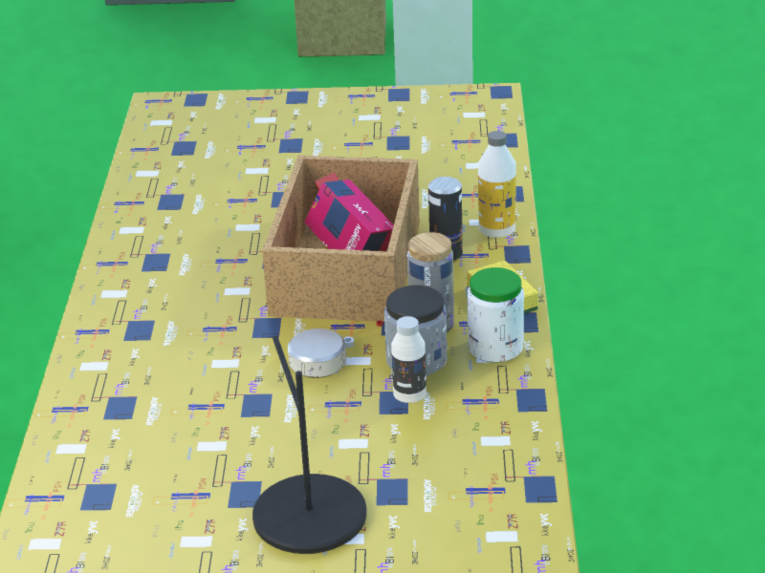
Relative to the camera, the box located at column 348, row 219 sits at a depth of 2.58 m.
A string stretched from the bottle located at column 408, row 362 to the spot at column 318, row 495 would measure 0.25 m.
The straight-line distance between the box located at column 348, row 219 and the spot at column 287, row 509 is 0.58 m.
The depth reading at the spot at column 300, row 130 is 3.08 m.
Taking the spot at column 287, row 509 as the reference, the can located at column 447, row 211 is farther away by 0.46 m.
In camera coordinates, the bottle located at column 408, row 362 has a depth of 2.33 m.
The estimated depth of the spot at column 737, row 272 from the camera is 4.26 m.
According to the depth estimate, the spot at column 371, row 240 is 2.57 m from the camera.
